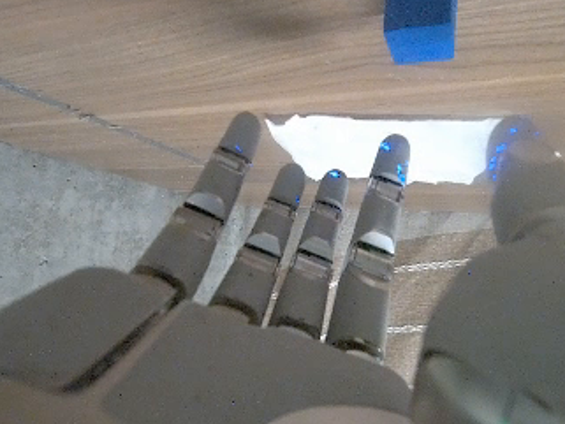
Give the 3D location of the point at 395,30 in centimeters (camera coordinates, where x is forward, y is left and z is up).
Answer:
(14.8, -4.3, 6.3)

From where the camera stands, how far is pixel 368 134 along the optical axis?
331 mm

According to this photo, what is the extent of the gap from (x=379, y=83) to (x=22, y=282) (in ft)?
1.799

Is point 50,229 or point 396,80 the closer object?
point 396,80

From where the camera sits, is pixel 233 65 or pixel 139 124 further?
pixel 139 124

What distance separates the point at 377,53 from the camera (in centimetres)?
21.5

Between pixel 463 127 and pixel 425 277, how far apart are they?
19.01 inches

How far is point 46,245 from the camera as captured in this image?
0.599 meters

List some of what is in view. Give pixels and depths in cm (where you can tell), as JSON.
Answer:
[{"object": "tissue paper", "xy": [374, 141]}, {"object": "blue block", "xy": [421, 9], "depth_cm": 14.5}]

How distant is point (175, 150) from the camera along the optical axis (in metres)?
0.482

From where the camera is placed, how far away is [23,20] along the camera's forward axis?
237 mm

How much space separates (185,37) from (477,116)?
20.2 centimetres

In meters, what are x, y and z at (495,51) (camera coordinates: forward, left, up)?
(0.197, -0.111, 0.077)

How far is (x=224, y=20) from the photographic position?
0.682 feet

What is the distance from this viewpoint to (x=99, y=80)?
305 millimetres

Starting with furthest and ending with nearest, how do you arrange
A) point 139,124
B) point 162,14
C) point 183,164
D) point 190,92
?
point 183,164
point 139,124
point 190,92
point 162,14

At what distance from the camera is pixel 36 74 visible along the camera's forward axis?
0.311m

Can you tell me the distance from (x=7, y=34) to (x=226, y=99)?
129 mm
